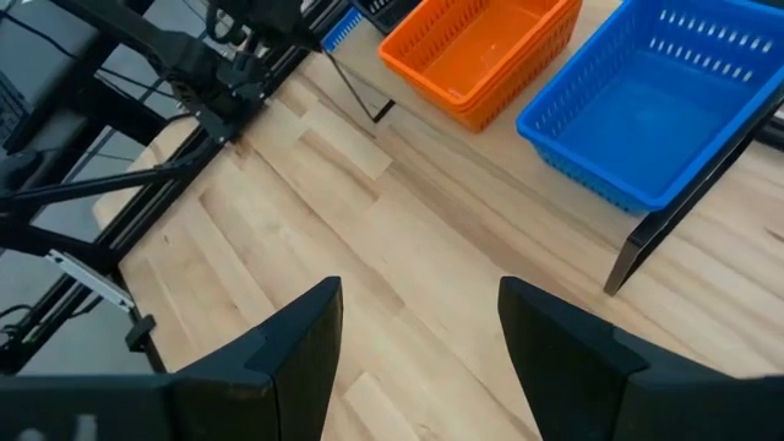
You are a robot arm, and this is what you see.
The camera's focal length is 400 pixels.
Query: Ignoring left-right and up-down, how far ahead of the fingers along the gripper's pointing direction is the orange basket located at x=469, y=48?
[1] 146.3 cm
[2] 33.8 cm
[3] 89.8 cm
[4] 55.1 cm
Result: [2] 33.8 cm
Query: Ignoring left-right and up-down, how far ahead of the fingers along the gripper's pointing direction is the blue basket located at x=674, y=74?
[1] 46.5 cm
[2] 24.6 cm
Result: [2] 24.6 cm
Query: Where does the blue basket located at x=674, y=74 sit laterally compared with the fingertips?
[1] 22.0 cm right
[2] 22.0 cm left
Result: [1] 22.0 cm right
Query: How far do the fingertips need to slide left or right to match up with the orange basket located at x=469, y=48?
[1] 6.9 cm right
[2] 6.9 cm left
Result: [1] 6.9 cm right
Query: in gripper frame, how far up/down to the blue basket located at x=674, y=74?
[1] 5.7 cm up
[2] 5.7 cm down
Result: [1] 5.7 cm up
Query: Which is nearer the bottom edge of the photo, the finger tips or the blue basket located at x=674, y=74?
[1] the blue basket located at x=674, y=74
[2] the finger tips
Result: [2] the finger tips
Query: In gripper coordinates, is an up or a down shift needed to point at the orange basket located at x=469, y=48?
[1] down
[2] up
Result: [2] up
